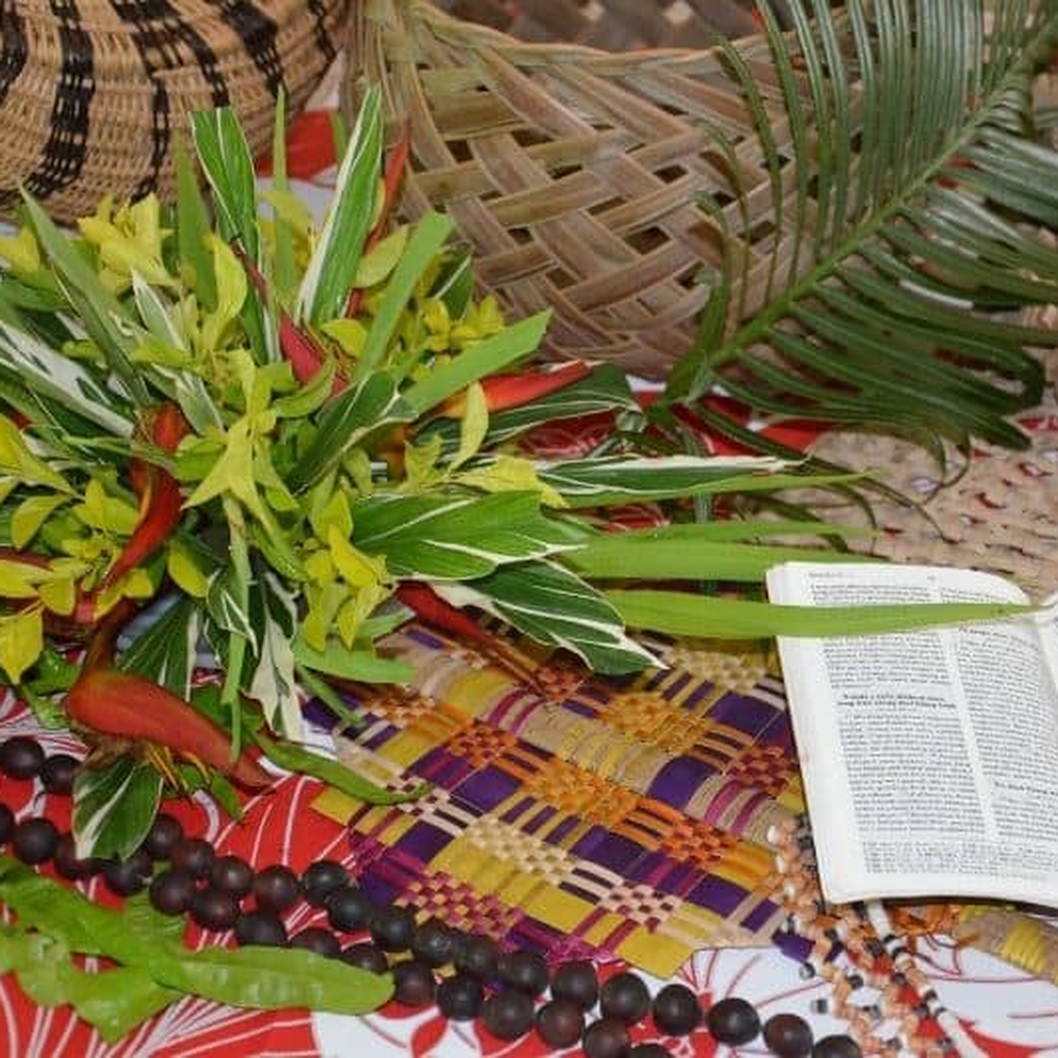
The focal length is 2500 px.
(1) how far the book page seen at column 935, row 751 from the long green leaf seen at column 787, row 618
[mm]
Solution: Approximately 88 mm.
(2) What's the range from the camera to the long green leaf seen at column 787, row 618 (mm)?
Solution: Approximately 1118 mm.
